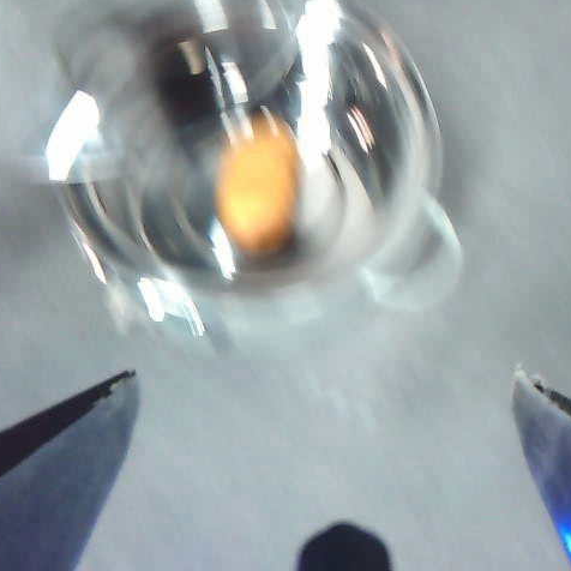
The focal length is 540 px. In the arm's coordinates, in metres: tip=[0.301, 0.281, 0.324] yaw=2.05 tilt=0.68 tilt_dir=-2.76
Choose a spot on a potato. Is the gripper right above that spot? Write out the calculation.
Potato: at (258, 188)
Spot straight below the gripper: (299, 431)
Offset right in the picture ≈ -0.038 m
Offset up in the picture ≈ 0.162 m
Picture right, in the arm's axes = (cos(yaw), sin(yaw)) = (cos(2.05), sin(2.05)) = (-0.461, 0.887)
Picture up, in the arm's axes = (-sin(yaw), cos(yaw)) = (-0.887, -0.461)
Move = offset right · picture right + offset up · picture up = -0.038 · (-0.461, 0.887) + 0.162 · (-0.887, -0.461) = (-0.126, -0.108) m
Goal = tip + move = (0.301, 0.281) + (-0.126, -0.108) = (0.175, 0.173) m
Distance to move = √((-0.126)² + (-0.108)²) = 0.166 m
Lined up (within 0.02 m)? 0.166 ≥ 0.02, so no
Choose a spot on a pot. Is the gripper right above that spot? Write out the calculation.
Pot: at (352, 235)
Spot straight below the gripper: (299, 431)
Offset right in the picture ≈ 0.035 m
Offset up in the picture ≈ 0.151 m
Picture right, in the arm's axes = (cos(yaw), sin(yaw)) = (cos(2.05), sin(2.05)) = (-0.461, 0.887)
Picture up, in the arm's axes = (-sin(yaw), cos(yaw)) = (-0.887, -0.461)
Move = offset right · picture right + offset up · picture up = 0.035 · (-0.461, 0.887) + 0.151 · (-0.887, -0.461) = (-0.150, -0.039) m
Goal = tip + move = (0.301, 0.281) + (-0.150, -0.039) = (0.151, 0.242) m
Distance to move = √((-0.150)² + (-0.039)²) = 0.155 m
Lined up (within 0.02 m)? 0.155 ≥ 0.02, so no
